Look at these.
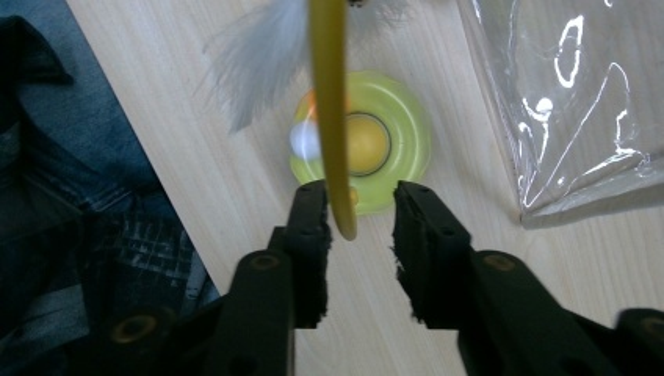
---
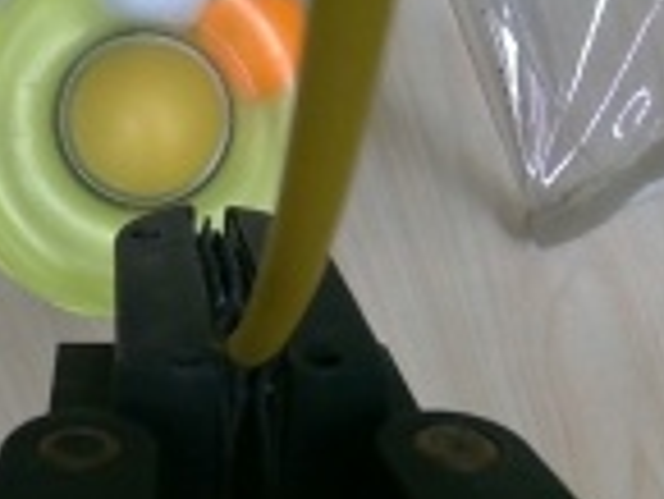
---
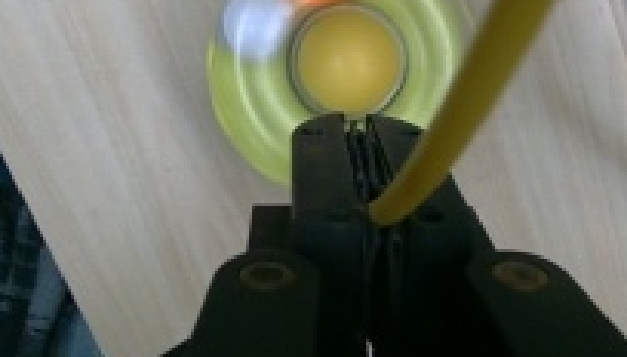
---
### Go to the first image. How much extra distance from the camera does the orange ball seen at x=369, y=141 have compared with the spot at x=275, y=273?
Close to 0.131 m.

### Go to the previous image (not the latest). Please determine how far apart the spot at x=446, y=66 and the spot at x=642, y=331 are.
My estimate is 0.111 m.

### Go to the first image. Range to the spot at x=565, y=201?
Close to 0.270 m.

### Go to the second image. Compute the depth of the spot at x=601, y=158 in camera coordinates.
0.331 m.

